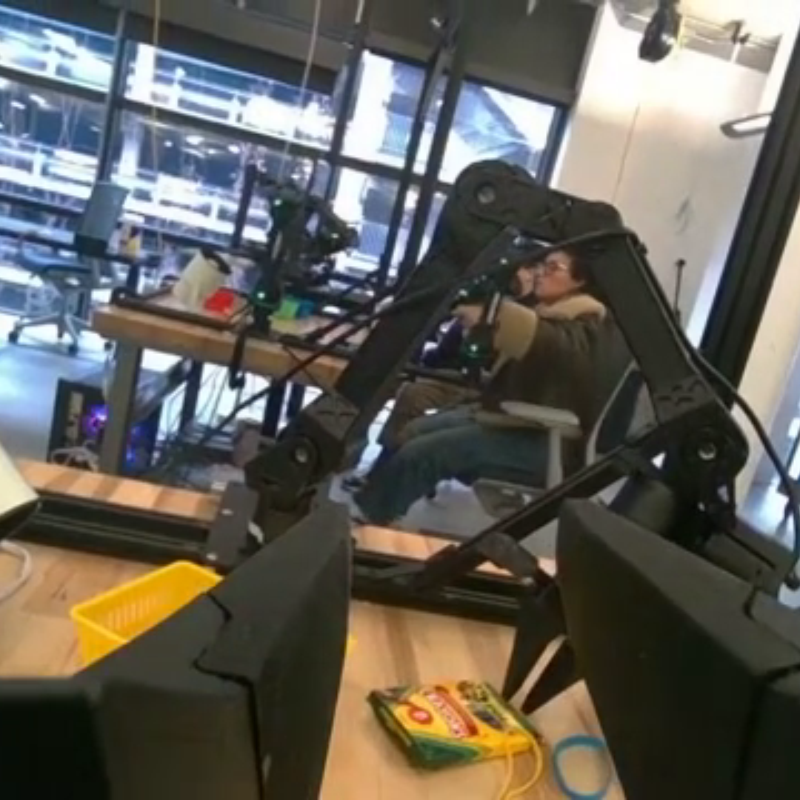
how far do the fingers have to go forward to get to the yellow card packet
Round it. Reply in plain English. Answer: The yellow card packet is 12 inches ahead.
